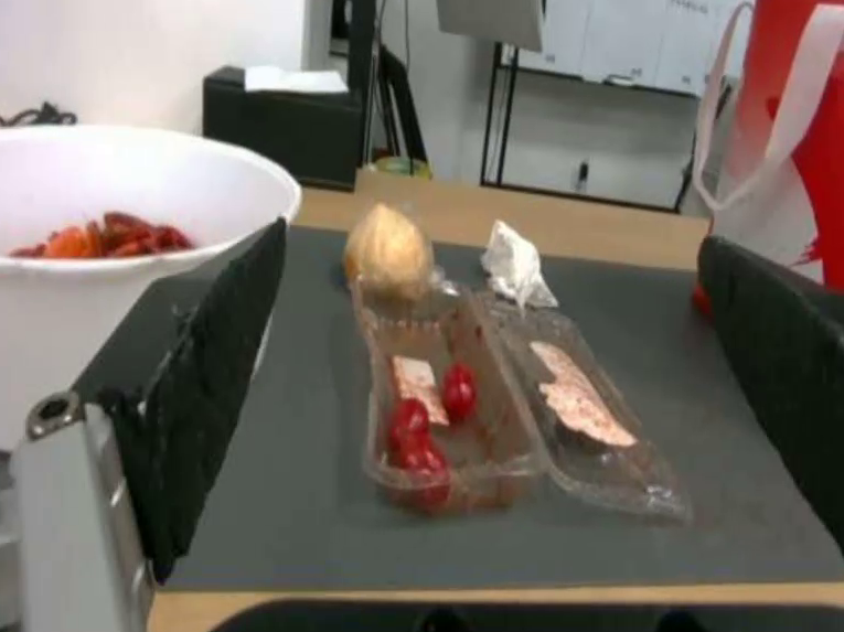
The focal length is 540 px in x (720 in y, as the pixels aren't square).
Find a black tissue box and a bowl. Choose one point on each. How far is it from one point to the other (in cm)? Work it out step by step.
Black tissue box: at (307, 131), depth ≈ 70.5 cm
Bowl: at (13, 327), depth ≈ 23.7 cm
Difference in the image plane ≈ 14.6 cm
Depth difference = 70.5 - 23.7 = 46.8 cm
Straight-line distance = √(difference in the image plane² + depth difference²) = √(14.6² + 46.8²) = 49.0 cm
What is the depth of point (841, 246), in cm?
38.2
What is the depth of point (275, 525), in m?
0.27
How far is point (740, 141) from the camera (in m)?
0.45
